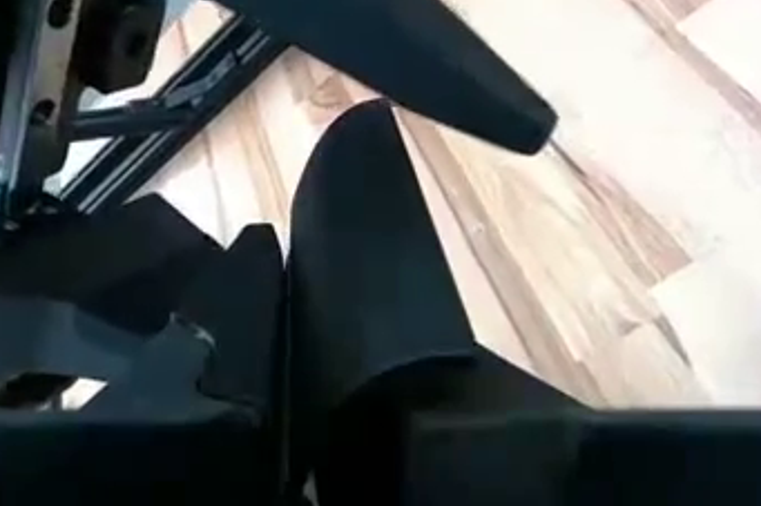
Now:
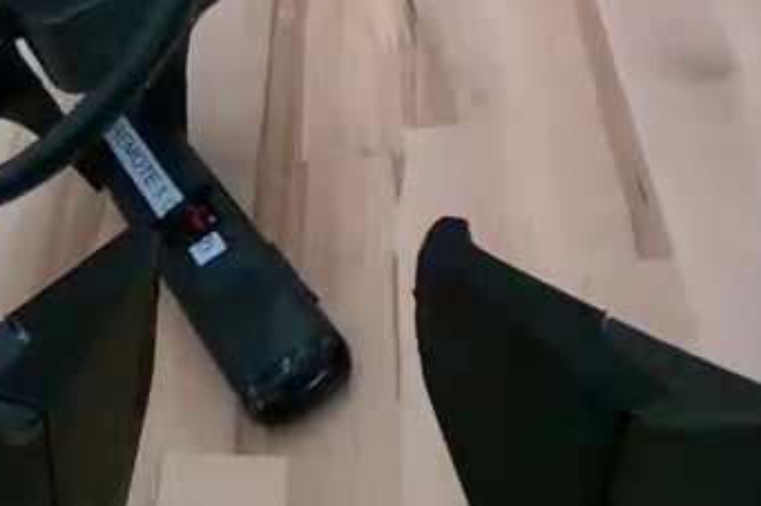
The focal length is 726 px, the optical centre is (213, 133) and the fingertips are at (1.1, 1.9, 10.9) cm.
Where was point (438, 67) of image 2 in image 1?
[638, 214]
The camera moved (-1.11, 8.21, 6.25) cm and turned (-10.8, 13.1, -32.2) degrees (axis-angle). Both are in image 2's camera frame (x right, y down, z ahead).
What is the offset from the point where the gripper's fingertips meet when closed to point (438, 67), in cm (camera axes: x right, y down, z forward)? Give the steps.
Match in image 1: (638, 214)
Lens distortion: small
Without the rotation = (638, 214) rotated by (10.8, -13.1, 32.2) degrees = (379, 229)
Shift in y = 229 - 67 = 162 px
Pixels from centre = 229 - 133 = 96 px
Depth = (focal length * move down - pixels from centre * move ahead) / shift = (726 * 8.21 - 96 * 6.25) / 162 = (5960.46 - 600) / 162 = 5360.46 / 162 = 33.1 cm
Right of the camera = (x - centre x) * depth / focal length = (438 - 213) * 33.1 / 726 = 10.3 cm
Down from the camera = (y - centre y) * depth / focal length = (67 - 133) * 33.1 / 726 = -3.0 cm
Offset = (right, down, depth) - fingertips = (10.3, -3.0, 33.1) - (1.1, 1.9, 10.9) = (9.2, -4.9, 22.2) cm
Between the fingers? no
